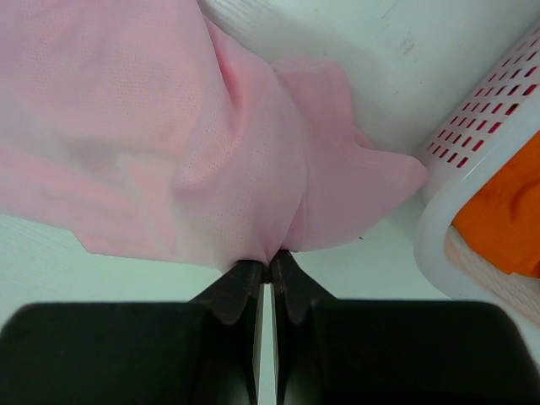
1. How far off is the spot at pixel (226, 203) from whoever took this picture? No need to be exact. Reply in plain English.
The photo places the spot at pixel (226, 203) at a depth of 135 millimetres.
2. I want to know how far the spot at pixel (461, 277) is from the spot at pixel (226, 203). No need to be exact. Reply in plain English.
The direct distance between the spot at pixel (461, 277) and the spot at pixel (226, 203) works out to 123 millimetres.
3. please estimate depth for the spot at pixel (476, 363)
No need to be exact. Reply in plain English.
From the lens, the spot at pixel (476, 363) is about 29 millimetres away.
4. Which is the closer of the two, the spot at pixel (318, 92) or the spot at pixel (461, 277)? Reply in plain English.
Depth-wise, of the spot at pixel (318, 92) and the spot at pixel (461, 277), the nearer is the spot at pixel (461, 277).
